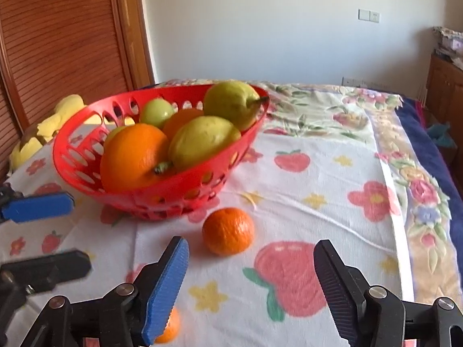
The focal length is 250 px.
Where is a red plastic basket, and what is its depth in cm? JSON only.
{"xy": [187, 190], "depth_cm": 19.1}
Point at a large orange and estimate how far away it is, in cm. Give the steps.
Pixel: (229, 228)
Endpoints: (203, 237), (254, 225)
Span in the image = sqrt((254 - 203)**2 + (237 - 225)**2) = 52 px
Real span ~ 4.5 cm
Distance from the camera = focal length * real span / span in the image = 250 * 4.5 / 52 = 21.6 cm
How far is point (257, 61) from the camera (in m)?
1.95
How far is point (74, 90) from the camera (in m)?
0.85
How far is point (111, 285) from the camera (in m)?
0.19
